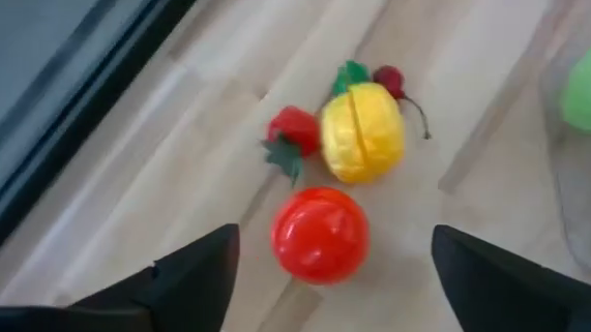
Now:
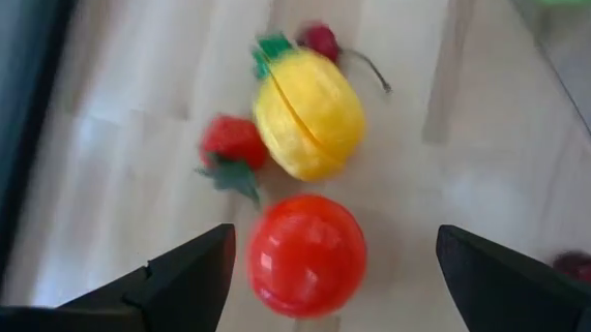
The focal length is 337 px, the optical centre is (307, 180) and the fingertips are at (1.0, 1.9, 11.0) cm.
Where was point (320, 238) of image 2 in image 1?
[336, 225]
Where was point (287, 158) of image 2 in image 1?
[335, 156]
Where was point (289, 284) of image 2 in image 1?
[299, 251]
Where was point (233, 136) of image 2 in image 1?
[299, 124]
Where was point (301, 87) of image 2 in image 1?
[369, 109]
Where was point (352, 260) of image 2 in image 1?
[353, 250]
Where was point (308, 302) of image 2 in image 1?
[309, 268]
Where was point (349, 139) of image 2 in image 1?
[388, 161]
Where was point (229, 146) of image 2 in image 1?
[292, 130]
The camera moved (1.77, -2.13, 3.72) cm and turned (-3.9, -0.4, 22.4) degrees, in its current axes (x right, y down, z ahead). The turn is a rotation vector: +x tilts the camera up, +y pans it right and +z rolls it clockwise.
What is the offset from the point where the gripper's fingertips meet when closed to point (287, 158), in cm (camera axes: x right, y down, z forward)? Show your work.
Same point in image 1: (335, 156)
Lens distortion: small
Corrected for the turn = (335, 156) rotated by (3.9, 0.4, -22.4) degrees = (322, 124)
Disparity in x = 322 - 287 = 35 px
Pixels from centre = 322 - 307 = 15 px
Depth = (focal length · move right - pixels from centre · move ahead) / disparity = (337 · 1.77 - 15 · 3.72) / 35 = (596.49 - 55.8) / 35 = 540.69 / 35 = 15.4 cm
Right of the camera = (x - centre x) · depth / focal length = (287 - 307) · 15.4 / 337 = -0.9 cm
Down from the camera = (y - centre y) · depth / focal length = (158 - 180) · 15.4 / 337 = -1.0 cm
From the fingertips = (right, down, depth) - fingertips = (-0.9, -1.0, 15.4) - (1.0, 1.9, 11.0) = (-1.9, -2.9, 4.4) cm
Between the fingers? no
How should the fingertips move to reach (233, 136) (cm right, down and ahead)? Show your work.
Same point in image 1: (299, 124)
Lens distortion: small
Corrected for the turn = (299, 124) rotated by (3.9, 0.4, -22.4) degrees = (276, 108)
Disparity in x = 276 - 233 = 43 px
Pixels from centre = 276 - 307 = -31 px
Depth = (focal length · move right - pixels from centre · move ahead) / disparity = (337 · 1.77 - (-31) · 3.72) / 43 = (596.49 - (-115.32)) / 43 = 711.81 / 43 = 16.6 cm
Right of the camera = (x - centre x) · depth / focal length = (233 - 307) · 16.6 / 337 = -3.6 cm
Down from the camera = (y - centre y) · depth / focal length = (136 - 180) · 16.6 / 337 = -2.2 cm
From the fingertips = (right, down, depth) - fingertips = (-3.6, -2.2, 16.6) - (1.0, 1.9, 11.0) = (-4.6, -4.1, 5.6) cm
Between the fingers? no
